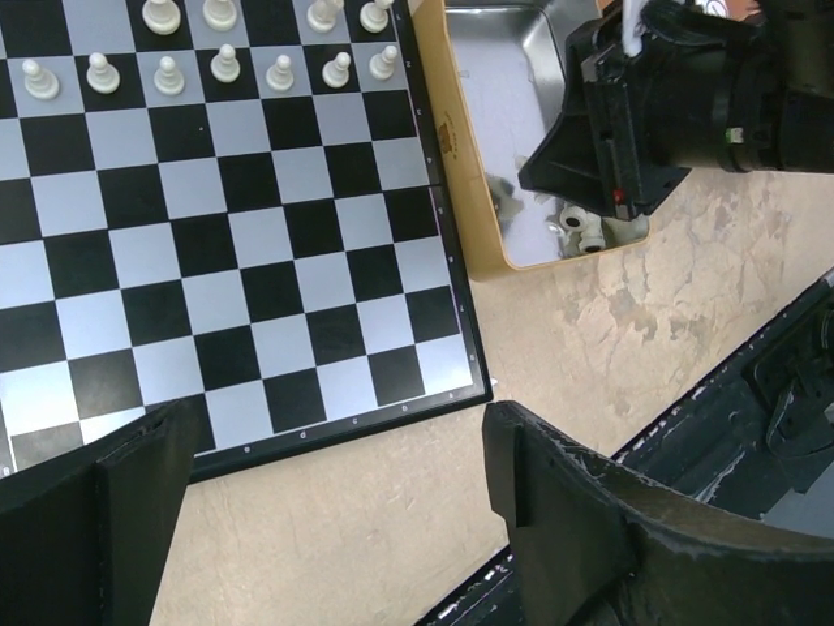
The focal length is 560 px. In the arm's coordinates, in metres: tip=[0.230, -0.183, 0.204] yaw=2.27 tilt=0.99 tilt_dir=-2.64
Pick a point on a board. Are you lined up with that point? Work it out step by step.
Board: pixel (200, 241)
Where the gripper would land if it went straight down: (269, 402)
Gap right in the picture ≈ -0.042 m
Gap up in the picture ≈ 0.087 m
Picture right, in the arm's axes = (cos(yaw), sin(yaw)) = (cos(2.27), sin(2.27)) = (-0.644, 0.765)
Picture up, in the arm's axes = (-sin(yaw), cos(yaw)) = (-0.765, -0.644)
Move = gap right × picture right + gap up × picture up = -0.042 × (-0.644, 0.765) + 0.087 × (-0.765, -0.644) = (-0.040, -0.088) m
Target = tip + move = (0.230, -0.183) + (-0.040, -0.088) = (0.190, -0.271) m
Distance to move = √((-0.040)² + (-0.088)²) = 0.097 m
Lined up (within 0.02 m)? 0.097 ≥ 0.02, so no
